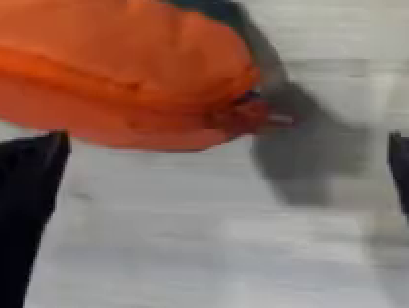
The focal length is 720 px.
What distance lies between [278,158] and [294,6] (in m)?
0.081

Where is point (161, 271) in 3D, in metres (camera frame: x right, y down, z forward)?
(-0.024, 0.066, 0.417)

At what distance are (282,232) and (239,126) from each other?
0.084 metres

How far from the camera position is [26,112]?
36.0 cm

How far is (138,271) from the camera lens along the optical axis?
1.384ft

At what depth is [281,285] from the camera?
39.6 cm

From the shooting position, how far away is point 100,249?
0.427 metres

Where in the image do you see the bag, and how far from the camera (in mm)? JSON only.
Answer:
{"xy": [57, 59], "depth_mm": 318}

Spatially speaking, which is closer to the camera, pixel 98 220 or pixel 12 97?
pixel 12 97

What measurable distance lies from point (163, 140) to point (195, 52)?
4.4 cm

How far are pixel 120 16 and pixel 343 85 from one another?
121 millimetres

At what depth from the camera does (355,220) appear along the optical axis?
0.378 metres

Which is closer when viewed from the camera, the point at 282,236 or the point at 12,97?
the point at 12,97

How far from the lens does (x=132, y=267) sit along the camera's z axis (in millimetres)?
422

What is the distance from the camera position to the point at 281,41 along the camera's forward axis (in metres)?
0.378

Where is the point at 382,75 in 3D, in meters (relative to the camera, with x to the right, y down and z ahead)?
(0.092, -0.040, 0.364)

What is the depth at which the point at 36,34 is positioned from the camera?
0.331 metres

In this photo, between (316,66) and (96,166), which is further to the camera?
(96,166)
